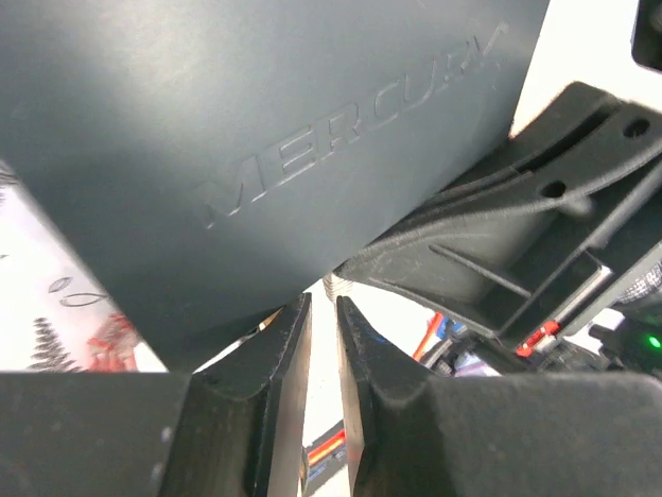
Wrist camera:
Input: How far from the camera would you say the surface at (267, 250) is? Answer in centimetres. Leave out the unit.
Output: 11.2
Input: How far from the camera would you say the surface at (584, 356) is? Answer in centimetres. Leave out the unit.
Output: 41.9
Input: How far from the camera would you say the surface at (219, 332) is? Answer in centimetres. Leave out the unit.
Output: 11.9
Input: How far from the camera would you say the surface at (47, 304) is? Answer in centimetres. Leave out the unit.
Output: 10.2
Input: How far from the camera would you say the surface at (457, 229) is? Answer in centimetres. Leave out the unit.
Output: 15.6
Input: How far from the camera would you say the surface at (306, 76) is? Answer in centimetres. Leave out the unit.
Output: 8.8
